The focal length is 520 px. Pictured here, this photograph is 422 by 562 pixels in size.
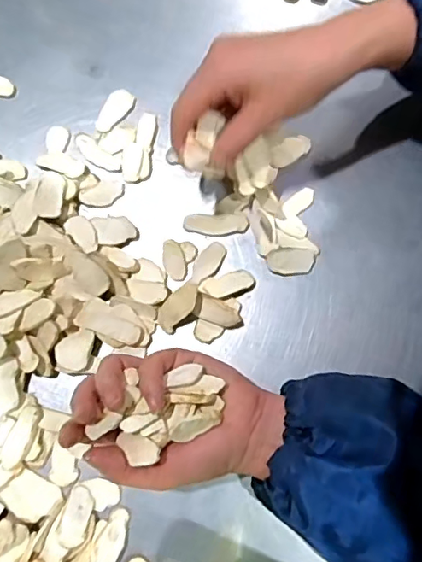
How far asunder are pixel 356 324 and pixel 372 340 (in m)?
0.016

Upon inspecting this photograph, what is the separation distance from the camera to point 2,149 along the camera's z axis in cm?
43.3

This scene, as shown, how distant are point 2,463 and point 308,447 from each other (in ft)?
0.713

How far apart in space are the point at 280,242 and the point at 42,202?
0.185 meters

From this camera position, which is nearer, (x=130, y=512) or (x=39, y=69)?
(x=130, y=512)

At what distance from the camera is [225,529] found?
1.242 feet

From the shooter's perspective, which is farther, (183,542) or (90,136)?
(90,136)

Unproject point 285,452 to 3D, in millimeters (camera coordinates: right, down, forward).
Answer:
(48, 107, 329)

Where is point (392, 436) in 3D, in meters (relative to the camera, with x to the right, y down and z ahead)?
(0.112, 0.095, 0.315)

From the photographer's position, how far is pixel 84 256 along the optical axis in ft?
1.270

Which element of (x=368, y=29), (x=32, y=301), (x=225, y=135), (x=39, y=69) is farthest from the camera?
(x=39, y=69)

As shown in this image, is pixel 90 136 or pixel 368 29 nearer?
pixel 368 29

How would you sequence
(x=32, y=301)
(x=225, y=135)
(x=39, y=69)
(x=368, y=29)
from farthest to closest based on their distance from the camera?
(x=39, y=69)
(x=32, y=301)
(x=225, y=135)
(x=368, y=29)

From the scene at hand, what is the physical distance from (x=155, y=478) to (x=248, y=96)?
0.822 feet

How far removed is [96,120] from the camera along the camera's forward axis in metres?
0.428

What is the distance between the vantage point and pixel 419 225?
405 mm

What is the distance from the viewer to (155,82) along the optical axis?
1.433 ft

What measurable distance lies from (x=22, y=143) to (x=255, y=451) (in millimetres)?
303

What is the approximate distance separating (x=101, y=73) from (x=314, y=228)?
0.222 metres

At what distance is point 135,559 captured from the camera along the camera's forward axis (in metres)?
0.375

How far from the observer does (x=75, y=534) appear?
0.366 meters

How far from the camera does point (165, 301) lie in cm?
39.8

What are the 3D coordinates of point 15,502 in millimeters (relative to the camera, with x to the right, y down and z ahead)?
(-134, 153, 379)
